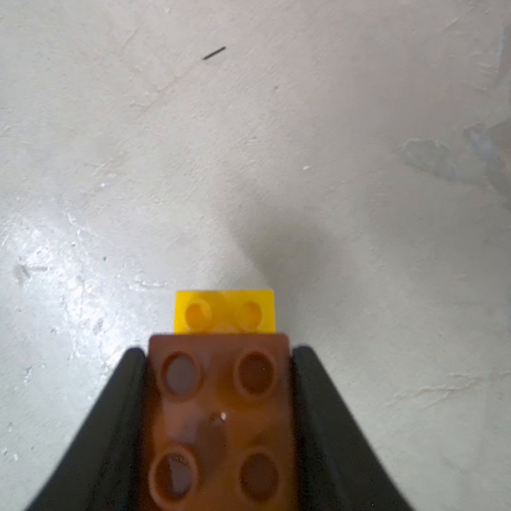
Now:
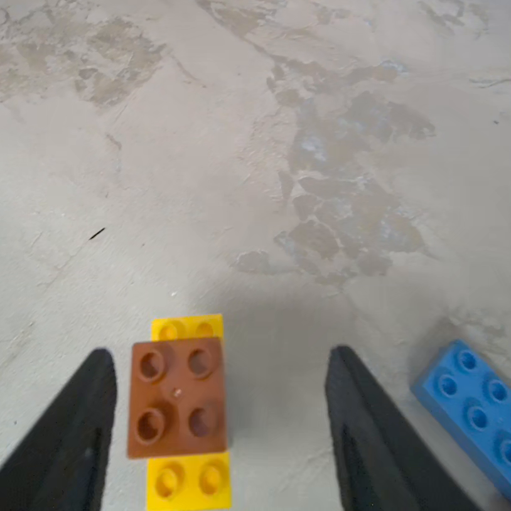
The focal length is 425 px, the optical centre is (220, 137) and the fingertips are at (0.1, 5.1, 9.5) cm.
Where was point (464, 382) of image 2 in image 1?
out of view
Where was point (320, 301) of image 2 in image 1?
[498, 232]
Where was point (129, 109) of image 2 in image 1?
out of view
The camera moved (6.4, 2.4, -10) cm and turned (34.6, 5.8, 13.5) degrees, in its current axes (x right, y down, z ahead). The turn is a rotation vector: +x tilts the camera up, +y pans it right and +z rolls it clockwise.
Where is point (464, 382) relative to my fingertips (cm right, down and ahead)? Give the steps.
Same point in image 1: out of view, so can't triangulate
Estimated depth ≈ 20.9 cm
Right of the camera ≈ 12.0 cm
Down from the camera ≈ 11.3 cm
Offset = (right, down, depth) − fingertips = (12.0, 11.3, 20.9) − (0.1, 5.1, 9.5) = (11.9, 6.2, 11.4) cm
Would the fingertips close on that exact spot? no
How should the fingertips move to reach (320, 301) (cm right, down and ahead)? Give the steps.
Same point in image 1: (498, 232)
Lens distortion: small
Corrected for the turn = (498, 232) rotated by (-34.6, -5.8, -13.5) degrees = (571, 469)
Shift in x = 571 − 320 = 251 px
Pixels from centre = 571 − 220 = 351 px
Depth = (focal length × move right − pixels from centre × move ahead) / shift = (425 × 6.4 − 351 × (-10)) / 251 = (2720 − (-3510)) / 251 = 6230 / 251 = 24.8 cm
Right of the camera ≈ 5.8 cm
Down from the camera ≈ 9.0 cm
Offset = (right, down, depth) − fingertips = (5.8, 9.0, 24.8) − (0.1, 5.1, 9.5) = (5.7, 3.9, 15.3) cm
Would the fingertips close on that exact spot? no
